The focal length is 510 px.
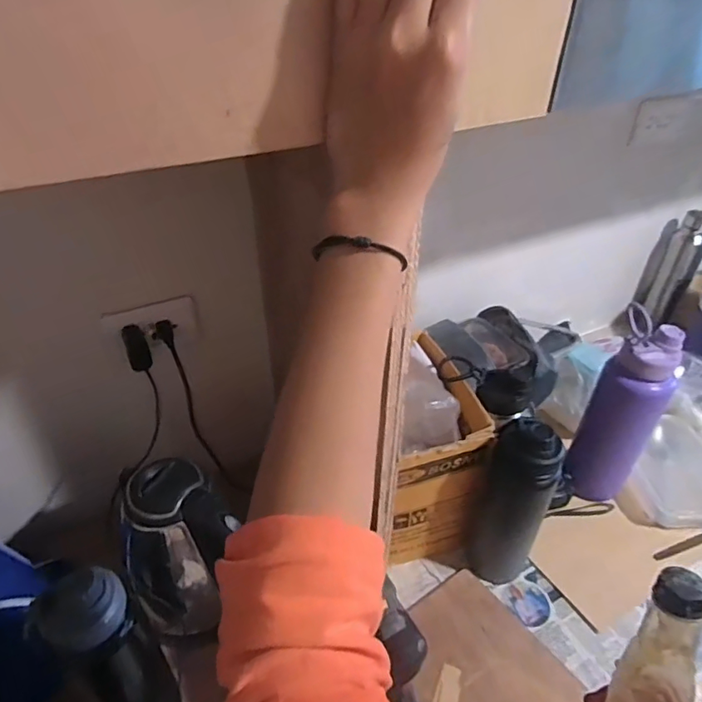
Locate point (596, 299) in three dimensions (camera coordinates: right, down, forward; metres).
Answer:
(0.571, -0.119, 1.221)

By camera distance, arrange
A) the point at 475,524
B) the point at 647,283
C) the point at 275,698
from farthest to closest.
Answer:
the point at 647,283 → the point at 475,524 → the point at 275,698

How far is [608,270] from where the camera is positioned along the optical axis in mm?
1203

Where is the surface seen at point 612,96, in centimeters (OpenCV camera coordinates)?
(53.5, -52.2, 108.8)

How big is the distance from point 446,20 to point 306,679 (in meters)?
0.29

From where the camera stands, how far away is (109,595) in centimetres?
42.9

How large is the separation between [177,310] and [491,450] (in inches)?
17.26

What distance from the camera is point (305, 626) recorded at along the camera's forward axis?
0.722 feet

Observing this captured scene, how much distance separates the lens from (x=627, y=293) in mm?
1193

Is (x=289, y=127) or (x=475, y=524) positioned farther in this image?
(x=475, y=524)

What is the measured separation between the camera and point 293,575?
0.746 ft

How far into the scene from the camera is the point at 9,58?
0.21 metres

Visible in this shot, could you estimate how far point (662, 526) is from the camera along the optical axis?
0.78 metres

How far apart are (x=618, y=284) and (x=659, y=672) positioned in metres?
0.99

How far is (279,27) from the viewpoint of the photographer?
25.1 cm

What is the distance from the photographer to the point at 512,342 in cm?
85.6

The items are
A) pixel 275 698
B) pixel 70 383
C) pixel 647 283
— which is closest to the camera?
pixel 275 698

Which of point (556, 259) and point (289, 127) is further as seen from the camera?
point (556, 259)

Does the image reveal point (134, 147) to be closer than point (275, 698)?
No

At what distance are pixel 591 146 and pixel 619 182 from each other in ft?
0.32

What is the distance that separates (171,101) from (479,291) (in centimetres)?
113.4

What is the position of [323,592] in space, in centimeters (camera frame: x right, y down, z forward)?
(-1.2, 10.8, 22.5)

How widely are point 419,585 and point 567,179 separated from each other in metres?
0.93
